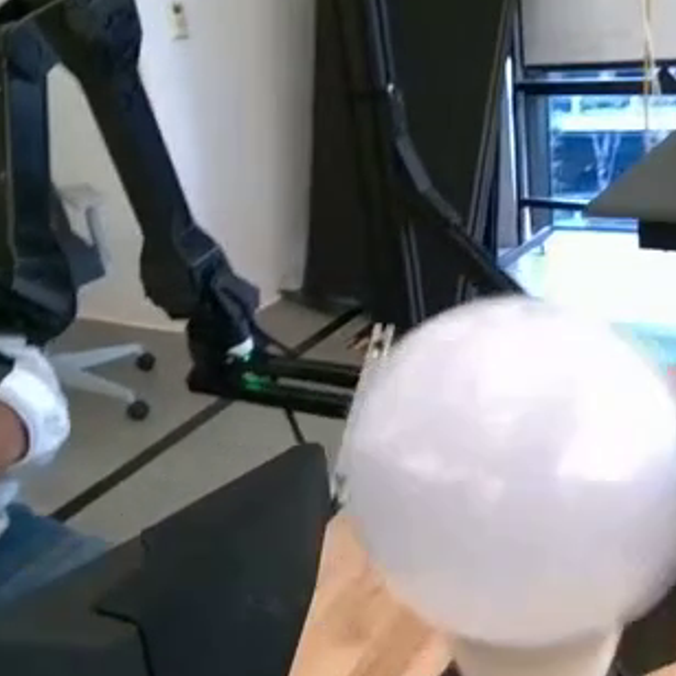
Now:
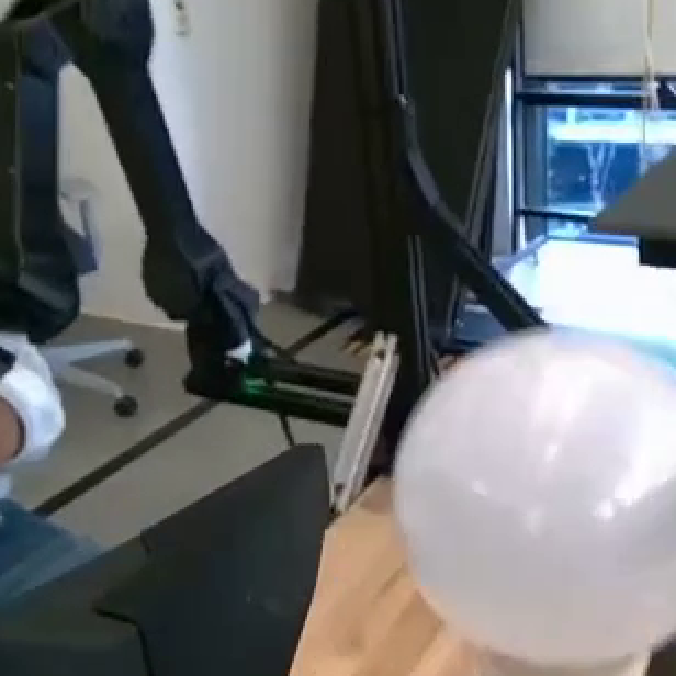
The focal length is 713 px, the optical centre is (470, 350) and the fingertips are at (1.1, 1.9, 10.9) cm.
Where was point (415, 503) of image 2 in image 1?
[364, 479]
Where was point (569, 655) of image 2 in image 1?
[535, 633]
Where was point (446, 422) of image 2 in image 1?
[393, 393]
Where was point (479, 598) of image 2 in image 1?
[438, 578]
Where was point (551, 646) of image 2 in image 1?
[515, 624]
